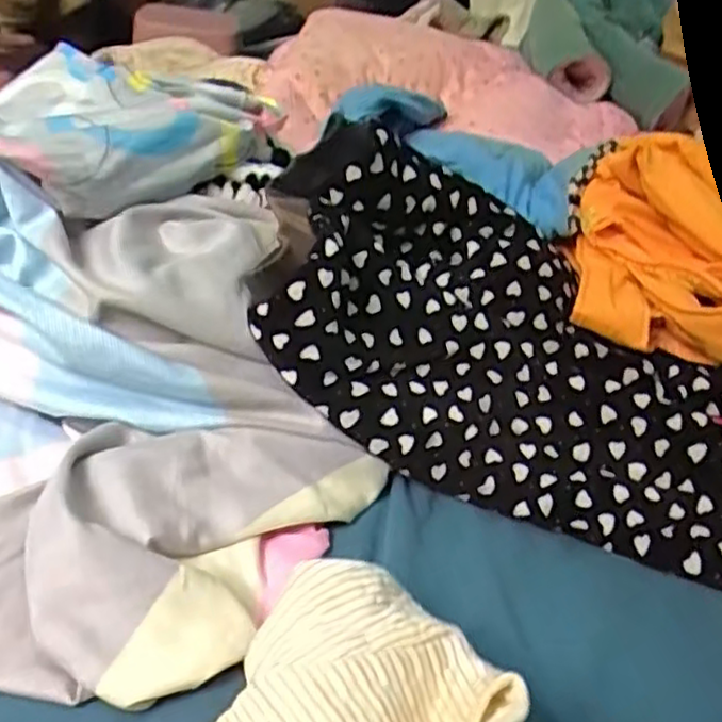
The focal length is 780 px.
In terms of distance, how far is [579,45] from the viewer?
119.0 cm

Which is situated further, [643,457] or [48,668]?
[643,457]

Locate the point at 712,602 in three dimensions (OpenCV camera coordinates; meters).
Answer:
(0.228, 0.156, 0.498)

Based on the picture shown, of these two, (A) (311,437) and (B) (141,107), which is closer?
(A) (311,437)

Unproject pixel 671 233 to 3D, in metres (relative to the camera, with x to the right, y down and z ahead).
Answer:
(0.290, -0.119, 0.721)

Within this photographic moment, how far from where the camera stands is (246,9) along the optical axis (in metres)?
2.42

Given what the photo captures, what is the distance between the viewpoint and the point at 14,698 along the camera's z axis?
14.40 inches

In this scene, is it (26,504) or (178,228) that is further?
(178,228)

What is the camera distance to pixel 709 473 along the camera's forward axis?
0.54 metres

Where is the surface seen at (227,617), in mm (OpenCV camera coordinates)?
(-70, 135, 408)

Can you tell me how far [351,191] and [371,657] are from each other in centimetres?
36.4

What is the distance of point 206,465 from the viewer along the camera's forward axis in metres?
0.48

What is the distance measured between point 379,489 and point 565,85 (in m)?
0.87

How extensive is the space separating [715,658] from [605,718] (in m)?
0.09

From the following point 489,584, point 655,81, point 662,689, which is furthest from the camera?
point 655,81

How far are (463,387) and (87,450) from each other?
26.1 cm

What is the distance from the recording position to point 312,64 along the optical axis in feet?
3.28

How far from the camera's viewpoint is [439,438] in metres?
0.53

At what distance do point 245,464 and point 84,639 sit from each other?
148 mm

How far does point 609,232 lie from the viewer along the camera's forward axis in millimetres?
698

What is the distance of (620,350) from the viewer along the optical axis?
618 mm

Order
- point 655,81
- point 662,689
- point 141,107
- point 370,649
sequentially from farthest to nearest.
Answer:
point 655,81 → point 141,107 → point 662,689 → point 370,649

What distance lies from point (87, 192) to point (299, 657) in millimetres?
358
